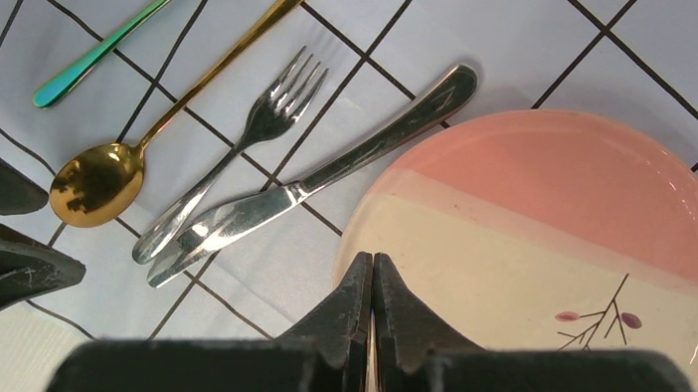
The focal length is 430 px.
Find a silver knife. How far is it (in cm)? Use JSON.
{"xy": [226, 223], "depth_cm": 24.7}
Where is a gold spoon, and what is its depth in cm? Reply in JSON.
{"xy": [96, 183], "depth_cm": 23.3}
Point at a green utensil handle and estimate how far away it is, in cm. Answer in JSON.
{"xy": [68, 79], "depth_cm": 23.5}
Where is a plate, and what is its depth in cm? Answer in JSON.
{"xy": [545, 223], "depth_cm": 22.3}
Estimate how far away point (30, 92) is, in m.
0.241
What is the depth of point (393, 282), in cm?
11.1
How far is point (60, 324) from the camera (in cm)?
27.9
